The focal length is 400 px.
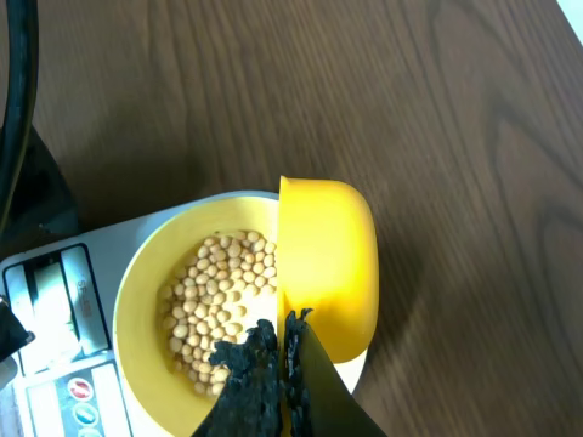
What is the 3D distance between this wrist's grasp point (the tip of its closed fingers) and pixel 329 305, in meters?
0.026

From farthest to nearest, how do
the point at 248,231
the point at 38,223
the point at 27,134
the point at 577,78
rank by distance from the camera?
the point at 577,78, the point at 248,231, the point at 38,223, the point at 27,134

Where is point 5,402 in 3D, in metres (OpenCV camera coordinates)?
(-0.173, 0.111, 0.227)

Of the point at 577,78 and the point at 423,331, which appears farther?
the point at 577,78

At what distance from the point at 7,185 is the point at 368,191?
0.770 feet

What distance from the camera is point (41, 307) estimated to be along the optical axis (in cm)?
23.1

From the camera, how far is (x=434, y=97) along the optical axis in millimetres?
317

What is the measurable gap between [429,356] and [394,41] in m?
0.242

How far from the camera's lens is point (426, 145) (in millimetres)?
308

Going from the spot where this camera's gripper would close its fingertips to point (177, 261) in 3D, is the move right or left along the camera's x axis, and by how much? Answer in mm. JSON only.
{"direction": "left", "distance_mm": 57}

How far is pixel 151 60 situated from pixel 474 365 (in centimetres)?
32.0

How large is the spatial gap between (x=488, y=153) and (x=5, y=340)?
1.078ft

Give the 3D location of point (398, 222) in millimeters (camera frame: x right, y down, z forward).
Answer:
(78, 3, 292)

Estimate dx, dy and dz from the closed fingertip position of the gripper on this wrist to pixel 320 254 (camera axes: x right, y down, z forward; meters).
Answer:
(0.014, -0.024, 0.022)

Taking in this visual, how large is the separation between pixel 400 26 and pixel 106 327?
314mm

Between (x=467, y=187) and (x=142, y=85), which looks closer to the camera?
(x=142, y=85)

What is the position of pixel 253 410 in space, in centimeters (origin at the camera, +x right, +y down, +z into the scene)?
(-0.6, 3.1, 6.3)

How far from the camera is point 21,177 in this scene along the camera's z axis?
17.9 cm

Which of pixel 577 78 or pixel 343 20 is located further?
pixel 577 78

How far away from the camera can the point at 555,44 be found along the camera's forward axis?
34.4 cm

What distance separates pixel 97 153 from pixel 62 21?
10.9cm

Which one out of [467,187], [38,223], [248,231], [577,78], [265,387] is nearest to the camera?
[265,387]

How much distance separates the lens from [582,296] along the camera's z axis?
30.3 cm

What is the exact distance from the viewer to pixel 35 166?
184mm

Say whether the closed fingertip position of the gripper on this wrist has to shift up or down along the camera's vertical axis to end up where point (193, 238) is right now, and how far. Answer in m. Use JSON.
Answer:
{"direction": "up", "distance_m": 0.023}

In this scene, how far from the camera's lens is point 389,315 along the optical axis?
278 mm

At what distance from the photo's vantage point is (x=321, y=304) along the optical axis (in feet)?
0.368
